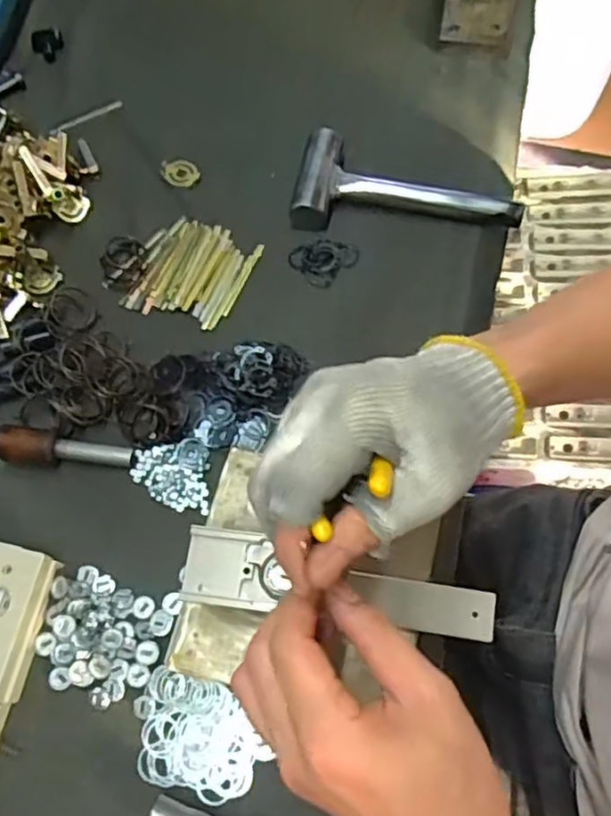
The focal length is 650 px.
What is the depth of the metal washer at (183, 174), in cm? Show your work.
Opposite edges: (160, 174), (201, 174)
Actual span: about 3.4 cm
Apparent span = 201 - 160 = 41 px
Depth = focal length * actual span / apparent span = 650 * 3.4 / 41 = 53.9 cm
